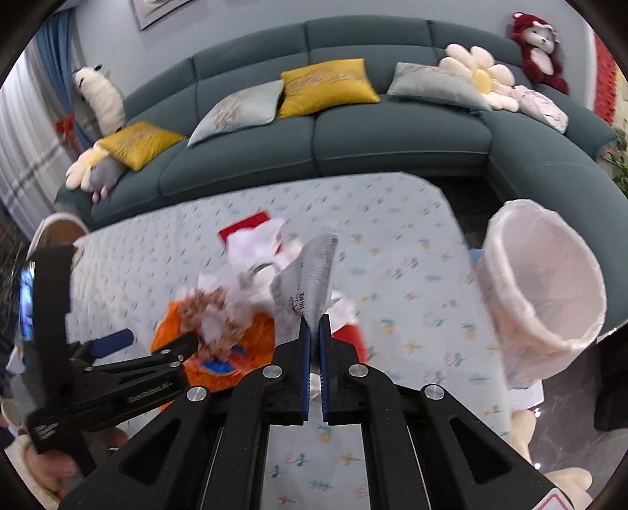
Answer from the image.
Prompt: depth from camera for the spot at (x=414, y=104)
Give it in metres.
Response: 0.755 metres.

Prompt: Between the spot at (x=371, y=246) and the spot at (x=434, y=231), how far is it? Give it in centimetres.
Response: 9.8 centimetres.

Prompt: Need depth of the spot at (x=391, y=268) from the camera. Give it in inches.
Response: 11.7 inches.

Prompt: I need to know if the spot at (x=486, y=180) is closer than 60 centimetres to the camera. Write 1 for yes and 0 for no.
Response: 0

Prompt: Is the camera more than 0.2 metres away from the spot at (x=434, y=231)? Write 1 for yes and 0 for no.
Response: 1

